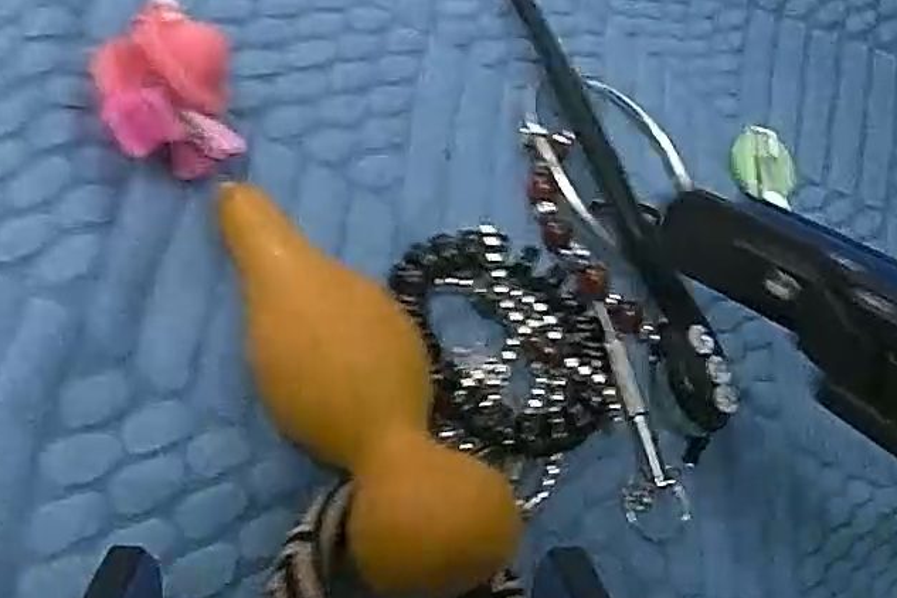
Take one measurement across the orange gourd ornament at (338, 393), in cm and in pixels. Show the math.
Physical size ≈ 2.8 cm
Edges: (278, 428), (422, 345)
Apparent size = √((422 − 278)² + (428 − 345)²) = 166 px
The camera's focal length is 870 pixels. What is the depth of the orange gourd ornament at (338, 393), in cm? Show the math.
Distance from the camera = focal length × physical size ÷ apparent size = 870 × 2.8 ÷ 166 = 14.7 cm
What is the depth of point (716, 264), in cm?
17.1
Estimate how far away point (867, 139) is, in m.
0.271
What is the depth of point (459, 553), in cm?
13.3
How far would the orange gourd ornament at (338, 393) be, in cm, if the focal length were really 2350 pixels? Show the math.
Distance from the camera = focal length × physical size ÷ apparent size = 2350 × 2.8 ÷ 166 = 39.6 cm
